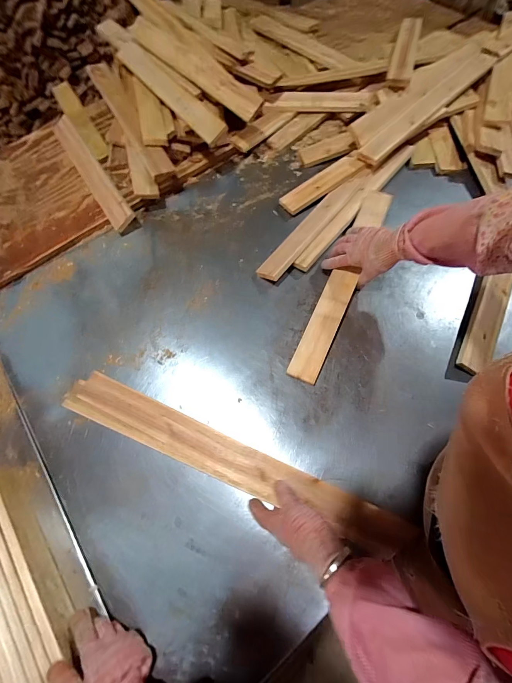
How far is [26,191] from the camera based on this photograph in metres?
0.839

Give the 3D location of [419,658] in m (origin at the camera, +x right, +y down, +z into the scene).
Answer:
(0.160, 0.310, 0.296)

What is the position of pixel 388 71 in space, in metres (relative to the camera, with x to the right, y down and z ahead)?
(0.362, -0.740, 0.828)

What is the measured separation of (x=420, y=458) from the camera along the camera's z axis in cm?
53.9

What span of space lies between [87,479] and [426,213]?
751 mm

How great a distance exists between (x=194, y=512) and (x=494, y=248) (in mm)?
605

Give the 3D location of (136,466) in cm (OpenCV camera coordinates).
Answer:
(-21.9, 22.9, 55.4)

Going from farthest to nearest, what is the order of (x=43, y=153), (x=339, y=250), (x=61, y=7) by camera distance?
(x=61, y=7) → (x=43, y=153) → (x=339, y=250)

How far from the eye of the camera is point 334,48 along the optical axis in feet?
3.059

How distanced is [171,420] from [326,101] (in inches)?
36.41

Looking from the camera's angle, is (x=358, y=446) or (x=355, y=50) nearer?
(x=358, y=446)

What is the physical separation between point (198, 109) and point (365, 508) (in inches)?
37.05

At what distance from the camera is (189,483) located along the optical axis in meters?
0.542

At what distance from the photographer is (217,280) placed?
704 millimetres

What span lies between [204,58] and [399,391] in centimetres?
96.8

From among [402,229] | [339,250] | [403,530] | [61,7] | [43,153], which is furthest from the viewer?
[61,7]

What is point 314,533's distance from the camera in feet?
1.330

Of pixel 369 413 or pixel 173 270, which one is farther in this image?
pixel 173 270

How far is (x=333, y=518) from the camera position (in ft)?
1.507

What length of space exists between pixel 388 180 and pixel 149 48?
30.08 inches

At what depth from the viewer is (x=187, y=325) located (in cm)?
66.9

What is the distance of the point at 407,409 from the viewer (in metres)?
0.568

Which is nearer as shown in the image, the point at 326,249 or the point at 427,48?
the point at 326,249
